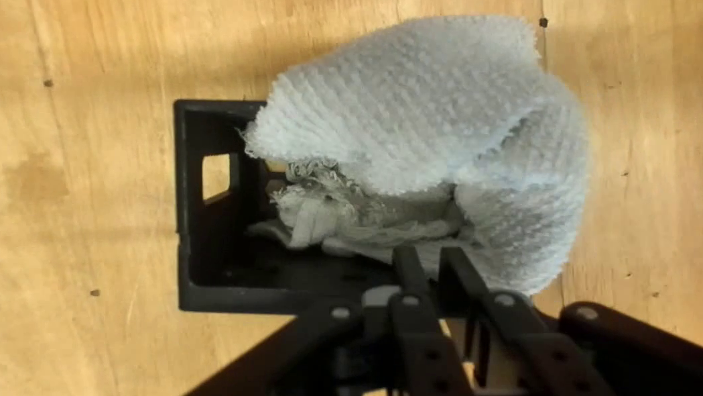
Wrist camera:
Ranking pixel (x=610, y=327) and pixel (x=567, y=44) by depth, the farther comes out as pixel (x=567, y=44).
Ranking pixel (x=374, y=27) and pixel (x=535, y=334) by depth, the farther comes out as pixel (x=374, y=27).
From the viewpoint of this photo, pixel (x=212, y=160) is 30.8 cm away.
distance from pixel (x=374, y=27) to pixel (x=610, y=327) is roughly 23.7 cm
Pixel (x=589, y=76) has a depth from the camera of 30.8 cm.
